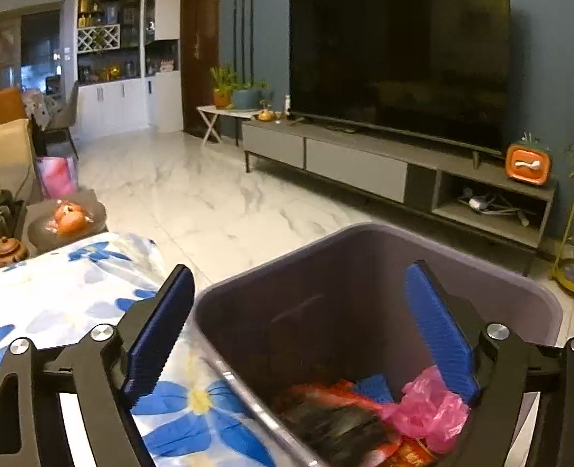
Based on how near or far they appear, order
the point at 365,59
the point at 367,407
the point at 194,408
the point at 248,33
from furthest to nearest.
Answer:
the point at 248,33 > the point at 365,59 > the point at 367,407 > the point at 194,408

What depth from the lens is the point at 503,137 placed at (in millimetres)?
1120

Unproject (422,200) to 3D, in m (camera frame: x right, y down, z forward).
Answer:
(0.586, -0.133, 1.300)

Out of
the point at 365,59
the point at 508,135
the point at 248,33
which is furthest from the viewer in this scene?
the point at 248,33

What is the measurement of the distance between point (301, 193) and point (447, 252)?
1.72 metres

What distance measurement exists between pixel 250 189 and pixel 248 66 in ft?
4.32

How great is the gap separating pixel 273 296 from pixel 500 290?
0.670ft

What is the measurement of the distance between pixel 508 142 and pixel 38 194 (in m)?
2.52

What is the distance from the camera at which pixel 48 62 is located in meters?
3.11

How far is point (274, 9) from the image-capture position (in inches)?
82.51

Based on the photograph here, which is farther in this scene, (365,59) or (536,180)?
(365,59)

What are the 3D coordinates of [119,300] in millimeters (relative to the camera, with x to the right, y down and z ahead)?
(-154, 66, 265)

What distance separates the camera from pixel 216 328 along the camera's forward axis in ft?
0.80

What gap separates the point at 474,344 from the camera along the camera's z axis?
7.0 centimetres

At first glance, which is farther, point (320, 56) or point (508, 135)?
point (320, 56)

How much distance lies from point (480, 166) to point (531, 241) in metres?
0.40

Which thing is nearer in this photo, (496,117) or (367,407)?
(367,407)

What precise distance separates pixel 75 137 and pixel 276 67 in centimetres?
327.9

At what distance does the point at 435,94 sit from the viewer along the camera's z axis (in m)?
1.30

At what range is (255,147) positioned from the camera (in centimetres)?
216.6

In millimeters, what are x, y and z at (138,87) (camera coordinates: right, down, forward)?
(-2231, -2070, 4024)

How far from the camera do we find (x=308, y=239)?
4.947 feet

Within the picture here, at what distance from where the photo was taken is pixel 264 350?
0.29 meters
